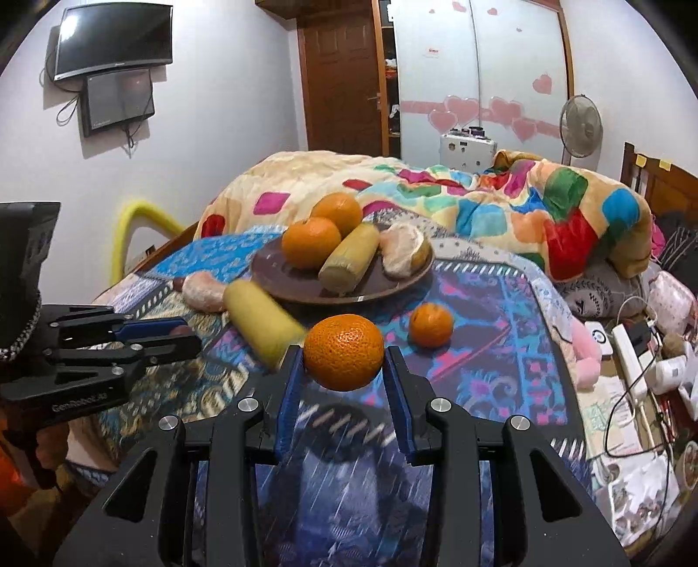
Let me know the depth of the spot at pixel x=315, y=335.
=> I'd estimate 115 millimeters.
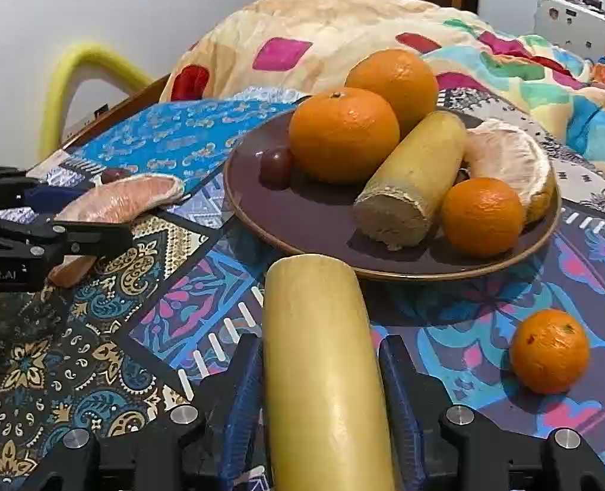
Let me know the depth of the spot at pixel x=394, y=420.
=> I'd estimate 83 millimeters.
